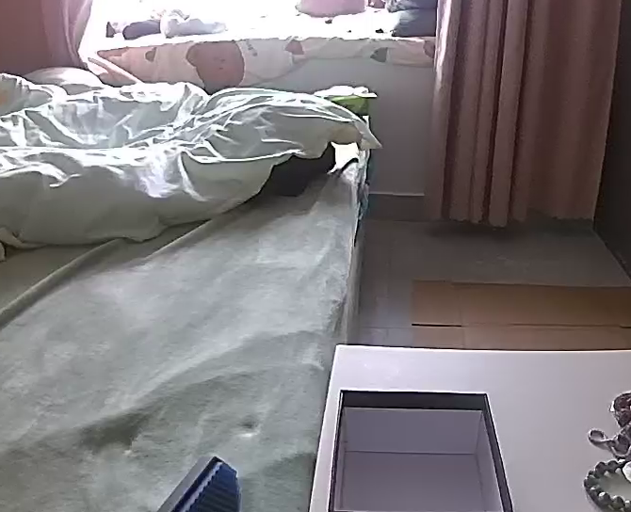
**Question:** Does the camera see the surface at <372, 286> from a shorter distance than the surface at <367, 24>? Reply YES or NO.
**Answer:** YES

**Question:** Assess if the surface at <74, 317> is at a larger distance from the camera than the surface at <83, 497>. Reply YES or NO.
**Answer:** YES

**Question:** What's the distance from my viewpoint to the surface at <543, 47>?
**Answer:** about 1.63 meters

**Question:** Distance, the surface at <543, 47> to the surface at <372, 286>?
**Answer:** about 0.91 meters

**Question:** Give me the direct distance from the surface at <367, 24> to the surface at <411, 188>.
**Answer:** about 0.70 meters

